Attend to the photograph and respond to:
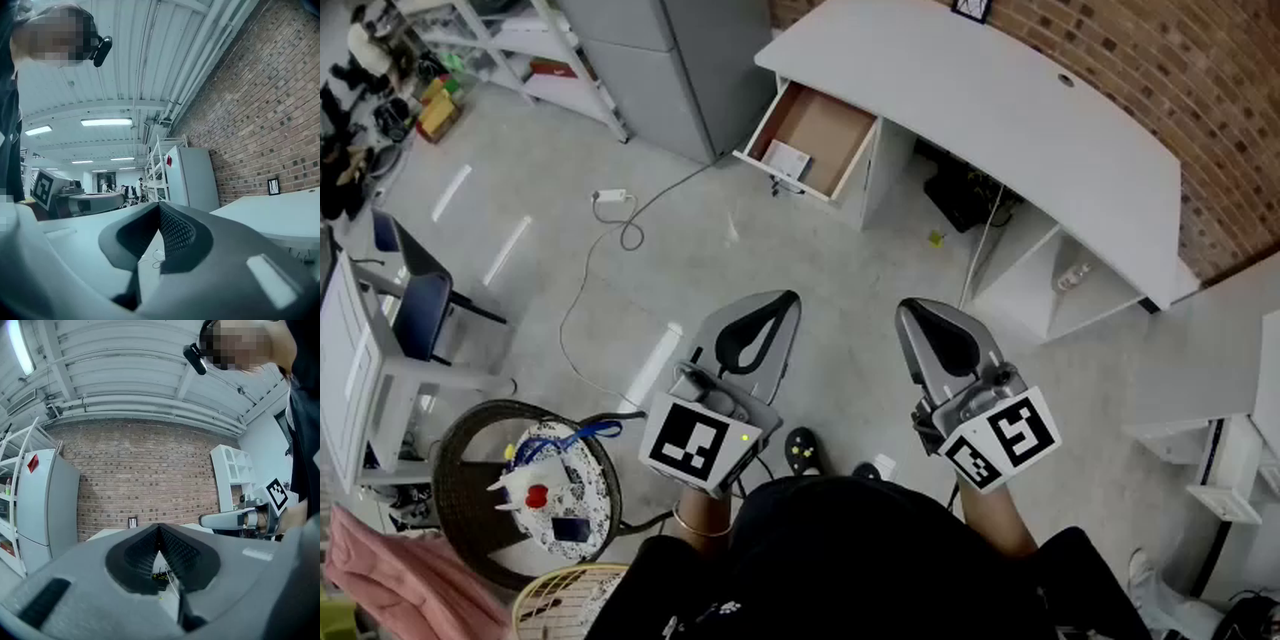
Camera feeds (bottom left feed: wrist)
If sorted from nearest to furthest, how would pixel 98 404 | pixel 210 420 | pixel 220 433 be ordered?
pixel 98 404, pixel 210 420, pixel 220 433

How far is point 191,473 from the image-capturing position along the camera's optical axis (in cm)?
147.4

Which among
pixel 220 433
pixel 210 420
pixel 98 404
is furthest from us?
pixel 220 433

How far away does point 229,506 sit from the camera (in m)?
1.201

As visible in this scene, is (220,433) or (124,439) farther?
(220,433)

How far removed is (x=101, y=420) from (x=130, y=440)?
0.721m

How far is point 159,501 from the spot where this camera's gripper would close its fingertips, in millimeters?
1180

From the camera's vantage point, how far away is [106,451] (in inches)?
49.25

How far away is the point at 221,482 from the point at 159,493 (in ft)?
3.279

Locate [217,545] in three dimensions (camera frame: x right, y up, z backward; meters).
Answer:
(0.044, -0.050, -0.057)

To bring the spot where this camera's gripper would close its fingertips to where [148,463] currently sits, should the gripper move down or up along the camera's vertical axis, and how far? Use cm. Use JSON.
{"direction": "up", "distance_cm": 29.5}

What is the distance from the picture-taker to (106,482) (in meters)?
1.164

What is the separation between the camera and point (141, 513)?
1180 mm

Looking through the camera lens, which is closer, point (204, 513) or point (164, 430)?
point (204, 513)

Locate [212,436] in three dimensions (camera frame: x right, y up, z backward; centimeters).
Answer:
(115.0, 94.7, -180.9)

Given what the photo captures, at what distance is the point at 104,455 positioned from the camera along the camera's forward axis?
4.040 ft

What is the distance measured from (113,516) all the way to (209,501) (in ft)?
4.797

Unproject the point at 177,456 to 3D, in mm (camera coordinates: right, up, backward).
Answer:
(291, 381, -1488)

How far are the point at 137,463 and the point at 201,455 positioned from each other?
113.8 cm

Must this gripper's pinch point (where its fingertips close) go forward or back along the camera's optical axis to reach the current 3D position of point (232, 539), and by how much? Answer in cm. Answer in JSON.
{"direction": "back", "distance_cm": 5.1}

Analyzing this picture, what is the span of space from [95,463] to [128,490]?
62.6 cm

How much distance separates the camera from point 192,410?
1.425m

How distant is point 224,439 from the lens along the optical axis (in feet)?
6.240

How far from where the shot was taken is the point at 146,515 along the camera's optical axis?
3.895 feet

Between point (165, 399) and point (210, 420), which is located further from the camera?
point (210, 420)

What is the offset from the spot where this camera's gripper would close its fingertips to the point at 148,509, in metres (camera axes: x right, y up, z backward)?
(-0.156, -0.337, -1.102)

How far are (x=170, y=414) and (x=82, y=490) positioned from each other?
6.176ft
